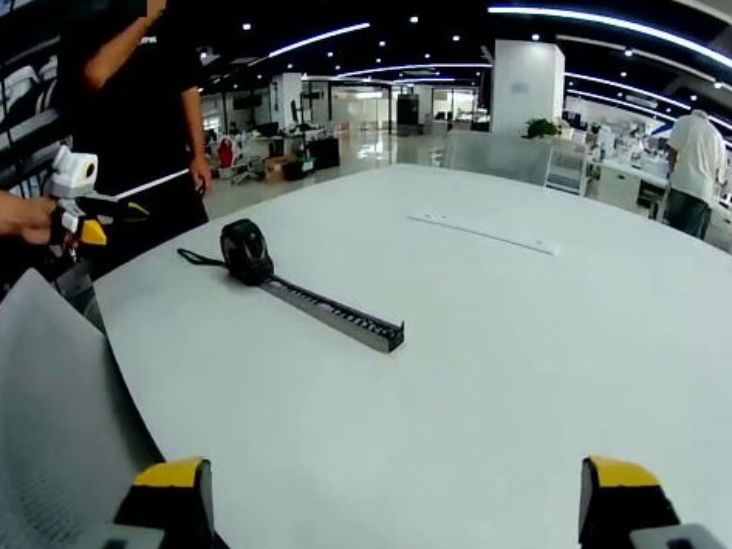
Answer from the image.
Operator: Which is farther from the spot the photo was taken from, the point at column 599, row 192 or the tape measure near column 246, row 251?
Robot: The point at column 599, row 192
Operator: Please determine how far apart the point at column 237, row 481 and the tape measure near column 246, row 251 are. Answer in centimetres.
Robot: 31.5 centimetres
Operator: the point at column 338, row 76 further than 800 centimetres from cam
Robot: No
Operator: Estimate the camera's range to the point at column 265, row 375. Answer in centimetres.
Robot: 29.7 centimetres
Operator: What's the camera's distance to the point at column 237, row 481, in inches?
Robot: 7.7 inches
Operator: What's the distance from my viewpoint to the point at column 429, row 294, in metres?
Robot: 0.409 metres
